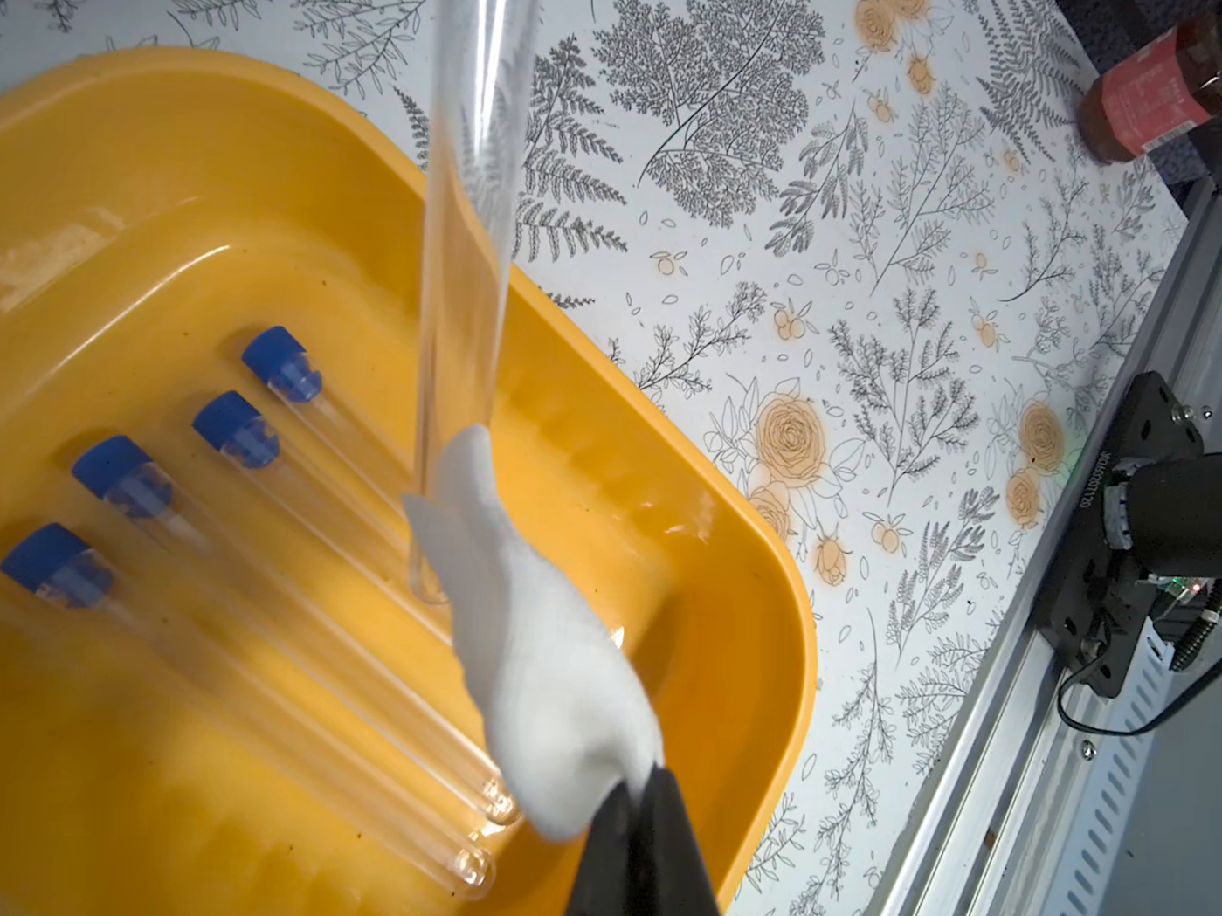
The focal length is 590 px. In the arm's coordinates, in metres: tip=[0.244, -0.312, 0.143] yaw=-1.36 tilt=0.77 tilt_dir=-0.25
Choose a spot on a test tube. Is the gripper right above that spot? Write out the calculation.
Test tube: pixel (54, 565)
Spot straight below the gripper: (493, 689)
Gap right in the image ≈ -0.116 m
Gap up in the image ≈ 0.038 m
Image right, in the arm's axes = (cos(yaw), sin(yaw)) = (cos(-1.36), sin(-1.36)) = (0.209, -0.978)
Image up, in the arm's axes = (-sin(yaw), cos(yaw)) = (0.978, 0.209)
Move = gap right × image right + gap up × image up = -0.116 × (0.209, -0.978) + 0.038 × (0.978, 0.209) = (0.013, 0.121) m
Goal = tip + move = (0.244, -0.312) + (0.013, 0.121) = (0.257, -0.191) m
Distance to move = √(0.013² + 0.121²) = 0.122 m
Lined up (within 0.02 m)? 0.122 ≥ 0.02, so no
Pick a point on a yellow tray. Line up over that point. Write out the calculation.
Yellow tray: pixel (31, 285)
Spot straight below the gripper: (493, 689)
Gap right in the image ≈ -0.123 m
Gap up in the image ≈ 0.102 m
Image right, in the arm's axes = (cos(yaw), sin(yaw)) = (cos(-1.36), sin(-1.36)) = (0.209, -0.978)
Image up, in the arm's axes = (-sin(yaw), cos(yaw)) = (0.978, 0.209)
Move = gap right × image right + gap up × image up = -0.123 × (0.209, -0.978) + 0.102 × (0.978, 0.209) = (0.074, 0.142) m
Goal = tip + move = (0.244, -0.312) + (0.074, 0.142) = (0.318, -0.170) m
Distance to move = √(0.074² + 0.142²) = 0.160 m
Lined up before the move (within 0.02 m)? 0.160 ≥ 0.02, so no
